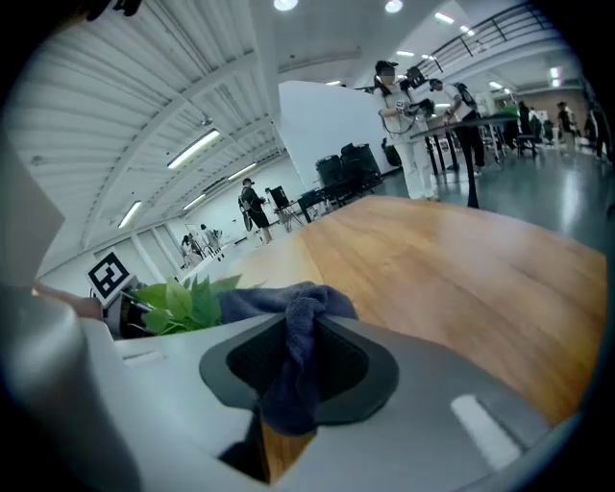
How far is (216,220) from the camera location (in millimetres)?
4986

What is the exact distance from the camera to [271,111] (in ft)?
7.64

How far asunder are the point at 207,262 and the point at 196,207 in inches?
134.03

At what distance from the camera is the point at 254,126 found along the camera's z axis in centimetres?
281.4

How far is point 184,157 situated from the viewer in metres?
2.05

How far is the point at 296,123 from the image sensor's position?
2761 mm

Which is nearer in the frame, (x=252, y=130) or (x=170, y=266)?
(x=252, y=130)

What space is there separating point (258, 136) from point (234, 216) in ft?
9.54

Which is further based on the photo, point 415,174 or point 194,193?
point 194,193

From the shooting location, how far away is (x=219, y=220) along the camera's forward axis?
501.0 cm

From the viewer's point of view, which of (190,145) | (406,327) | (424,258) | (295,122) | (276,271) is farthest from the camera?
(295,122)

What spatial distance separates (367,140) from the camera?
3289 millimetres

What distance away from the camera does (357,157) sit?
9.315 feet

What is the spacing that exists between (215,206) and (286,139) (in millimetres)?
3705

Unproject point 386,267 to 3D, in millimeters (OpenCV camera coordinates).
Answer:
(173, 54, 281)

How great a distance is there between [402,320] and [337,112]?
14.730 feet

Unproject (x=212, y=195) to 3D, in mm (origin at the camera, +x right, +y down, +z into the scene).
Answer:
(-3412, -1735, 4723)

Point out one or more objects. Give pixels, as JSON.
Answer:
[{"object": "bunched blue-grey cloth", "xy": [293, 326]}]
